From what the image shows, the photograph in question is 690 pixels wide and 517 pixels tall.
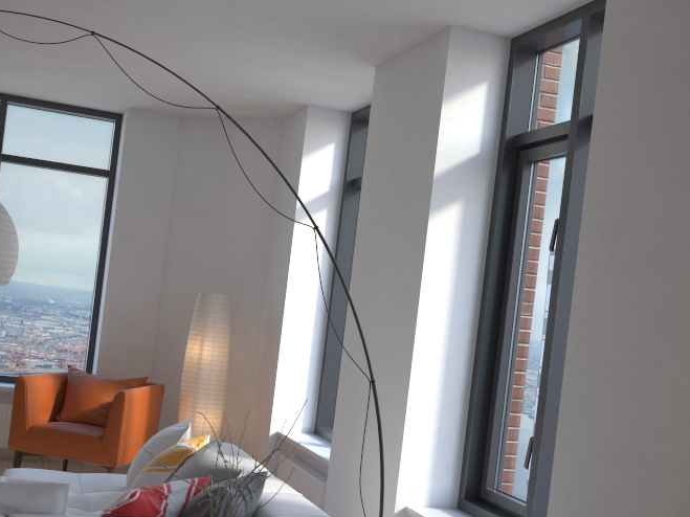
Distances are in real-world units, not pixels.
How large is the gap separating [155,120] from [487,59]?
3.82m

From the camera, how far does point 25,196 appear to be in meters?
7.87

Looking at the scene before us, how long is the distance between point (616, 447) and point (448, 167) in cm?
199

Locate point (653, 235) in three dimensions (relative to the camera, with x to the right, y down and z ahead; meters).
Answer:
(0.99, -0.07, 3.02)

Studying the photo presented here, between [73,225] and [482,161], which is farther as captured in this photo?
[73,225]

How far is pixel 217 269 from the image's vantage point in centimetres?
757

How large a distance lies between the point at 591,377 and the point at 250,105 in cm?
446

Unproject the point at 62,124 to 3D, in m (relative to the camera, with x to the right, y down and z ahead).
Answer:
(-2.44, -1.16, 7.98)

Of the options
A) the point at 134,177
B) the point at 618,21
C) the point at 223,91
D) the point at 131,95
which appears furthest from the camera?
the point at 134,177

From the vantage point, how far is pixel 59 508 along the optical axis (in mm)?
3109

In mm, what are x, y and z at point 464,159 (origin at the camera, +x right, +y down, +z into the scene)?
(596, -493, 4703)

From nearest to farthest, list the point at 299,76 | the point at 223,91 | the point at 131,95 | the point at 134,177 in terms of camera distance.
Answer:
the point at 299,76, the point at 223,91, the point at 131,95, the point at 134,177

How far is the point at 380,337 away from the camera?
16.4ft

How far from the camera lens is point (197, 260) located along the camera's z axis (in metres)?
7.66

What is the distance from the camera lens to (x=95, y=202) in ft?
26.5

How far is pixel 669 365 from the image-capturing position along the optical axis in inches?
113

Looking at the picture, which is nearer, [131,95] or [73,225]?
[131,95]

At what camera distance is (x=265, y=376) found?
7.00 meters

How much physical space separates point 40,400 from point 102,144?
2480 mm

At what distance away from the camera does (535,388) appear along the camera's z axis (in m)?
4.38

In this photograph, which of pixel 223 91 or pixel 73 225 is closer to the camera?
pixel 223 91

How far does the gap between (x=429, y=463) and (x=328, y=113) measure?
10.3 ft

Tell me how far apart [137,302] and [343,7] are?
391cm
